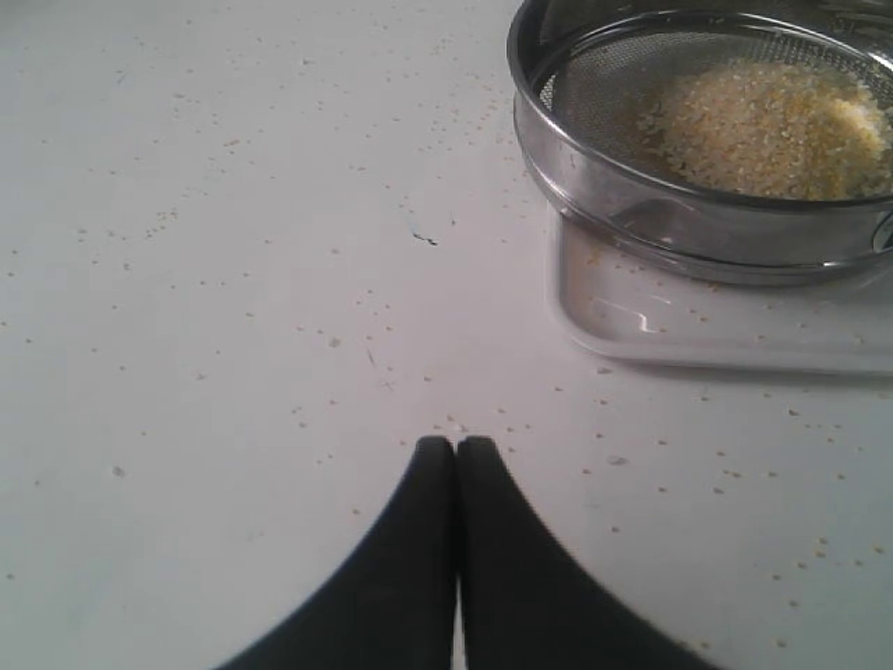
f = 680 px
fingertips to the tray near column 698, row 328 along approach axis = 152 mm
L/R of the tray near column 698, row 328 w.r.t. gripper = Right
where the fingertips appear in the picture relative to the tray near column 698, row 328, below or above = Below
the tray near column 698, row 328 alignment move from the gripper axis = Right: 99 mm, then down: 33 mm
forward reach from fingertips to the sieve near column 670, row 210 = 146 mm
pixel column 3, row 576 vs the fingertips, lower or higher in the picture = Lower
